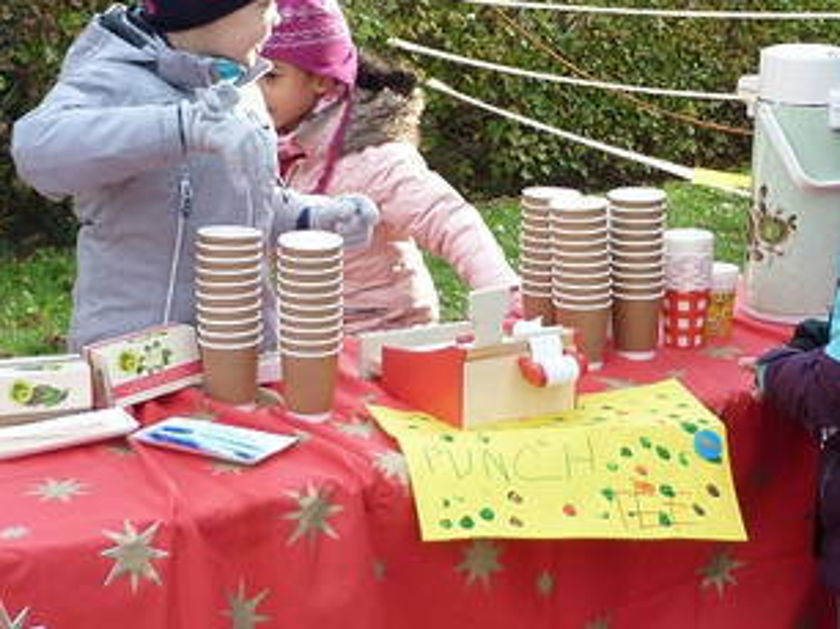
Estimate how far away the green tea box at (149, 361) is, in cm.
254.3
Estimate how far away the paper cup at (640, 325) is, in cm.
294.9
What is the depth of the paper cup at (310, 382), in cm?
251.2
